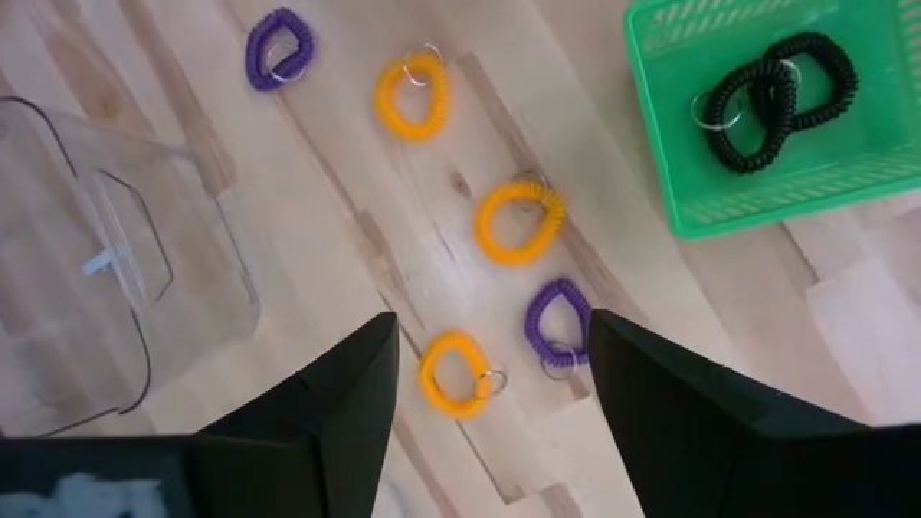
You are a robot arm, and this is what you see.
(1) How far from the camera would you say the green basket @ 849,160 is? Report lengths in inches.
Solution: 9.8
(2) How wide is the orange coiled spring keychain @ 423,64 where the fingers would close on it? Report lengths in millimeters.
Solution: 47
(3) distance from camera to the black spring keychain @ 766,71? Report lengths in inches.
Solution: 9.4
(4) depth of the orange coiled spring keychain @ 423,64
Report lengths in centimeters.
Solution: 28.9
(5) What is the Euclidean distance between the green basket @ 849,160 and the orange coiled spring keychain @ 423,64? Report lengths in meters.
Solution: 0.245
